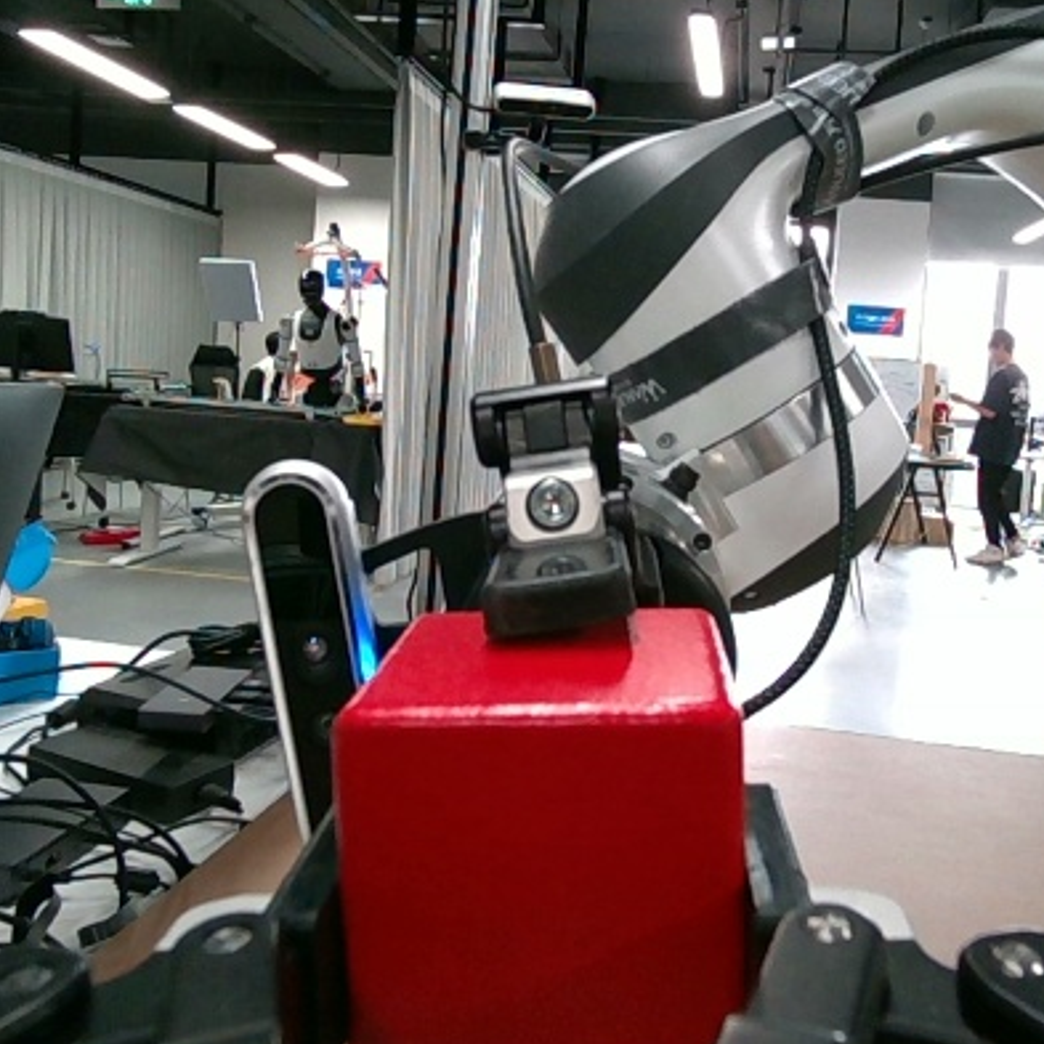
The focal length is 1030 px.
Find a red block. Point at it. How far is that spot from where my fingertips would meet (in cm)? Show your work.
Where the fingertips would meet: pixel (560, 839), depth ≈ 16.4 cm
Red block: pixel (535, 838), depth ≈ 11.6 cm
Forward = object depth − fingertip depth = 11.6 − 16.4 = -4.8 cm
Right of the fingertips ≈ 0.0 cm
Down from the fingertips ≈ -1.8 cm
Total distance = √(forward² + right² + down²) = √((-4.8)² + 0.0² + (-1.8)²) = 5.1 cm
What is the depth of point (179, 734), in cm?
101.6
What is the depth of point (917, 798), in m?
1.116
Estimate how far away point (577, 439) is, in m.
0.168
